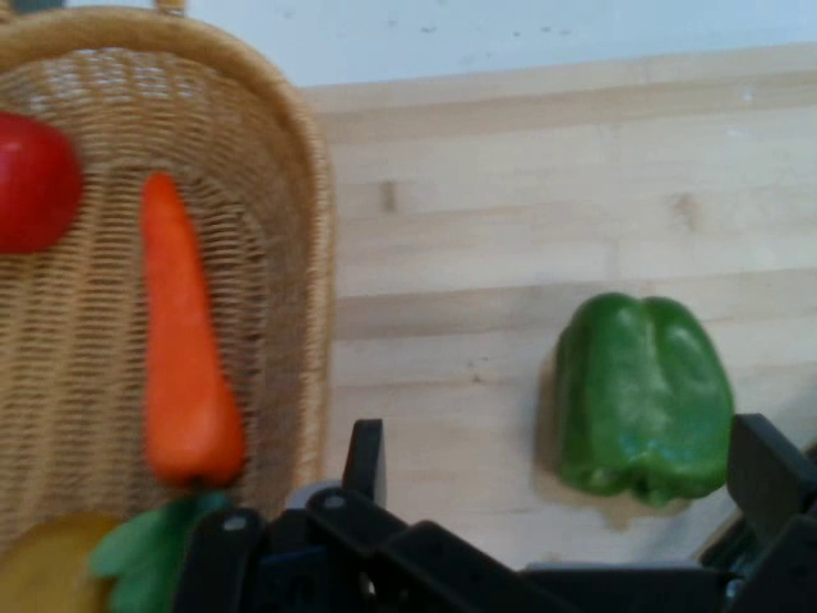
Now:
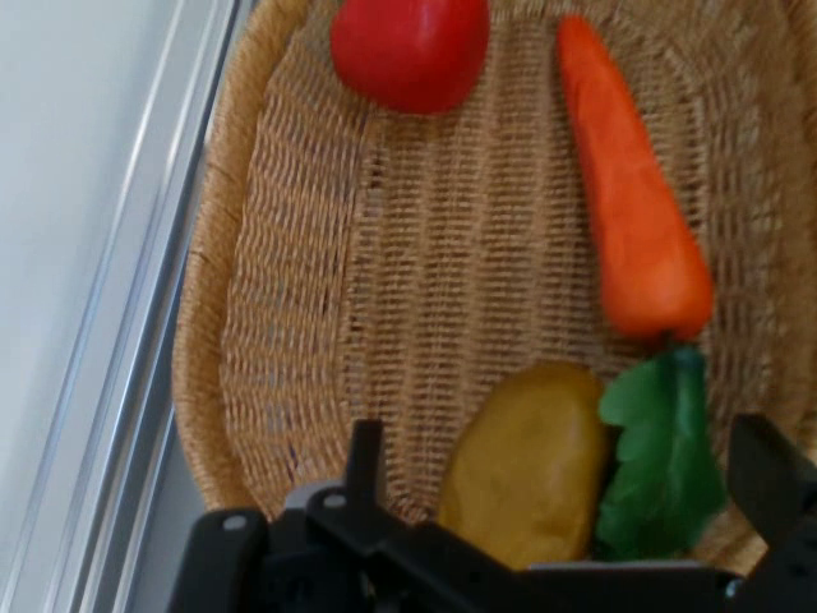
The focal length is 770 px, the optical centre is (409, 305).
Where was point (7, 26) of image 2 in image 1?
out of view
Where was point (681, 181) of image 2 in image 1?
[245, 333]
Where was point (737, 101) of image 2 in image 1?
[289, 266]
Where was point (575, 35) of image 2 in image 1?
[158, 195]
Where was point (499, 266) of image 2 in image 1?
[73, 408]
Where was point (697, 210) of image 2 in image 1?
[255, 360]
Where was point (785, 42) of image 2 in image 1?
[310, 224]
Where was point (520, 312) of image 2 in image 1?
[85, 455]
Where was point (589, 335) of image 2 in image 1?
[149, 478]
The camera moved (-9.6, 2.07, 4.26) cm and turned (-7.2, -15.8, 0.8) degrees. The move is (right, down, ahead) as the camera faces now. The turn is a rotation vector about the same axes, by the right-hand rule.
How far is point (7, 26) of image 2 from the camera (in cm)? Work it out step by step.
Match in image 1: out of view, so can't triangulate
Depth by eye ~ 45.7 cm
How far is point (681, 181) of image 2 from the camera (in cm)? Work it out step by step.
Match in image 1: (245, 333)
Lens distortion: small
Without the rotation = (245, 333) rotated by (7.2, 15.8, -0.8) degrees = (460, 237)
Shift in x = 460 - 681 = -221 px
Pixels from centre = 460 - 409 = 51 px
Depth = (focal length * move right - pixels from centre * move ahead) / shift = (770 * (-9.6) - 51 * 4.26) / (-221) = (-7392 - 217.26) / (-221) = -7609.26 / (-221) = 34.4 cm
